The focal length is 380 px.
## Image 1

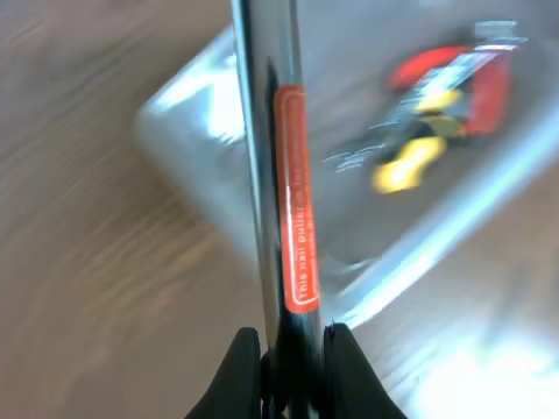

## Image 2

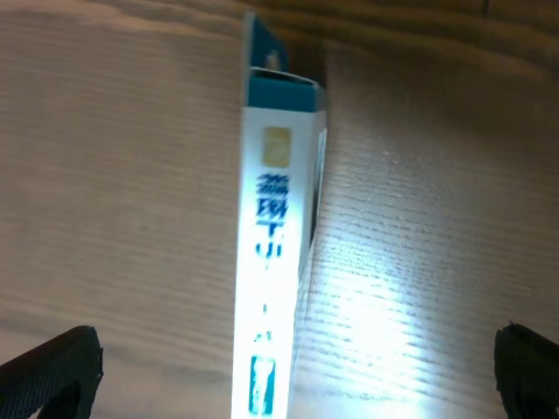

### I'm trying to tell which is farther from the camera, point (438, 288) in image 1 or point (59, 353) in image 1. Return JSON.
{"estimate": "point (59, 353) in image 1"}

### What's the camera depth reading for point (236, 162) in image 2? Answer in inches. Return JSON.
{"estimate_in": 7.7}

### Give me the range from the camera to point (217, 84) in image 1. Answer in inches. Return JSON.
{"estimate_in": 13.7}

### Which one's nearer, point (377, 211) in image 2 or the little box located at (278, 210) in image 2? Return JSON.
{"estimate": "little box located at (278, 210) in image 2"}

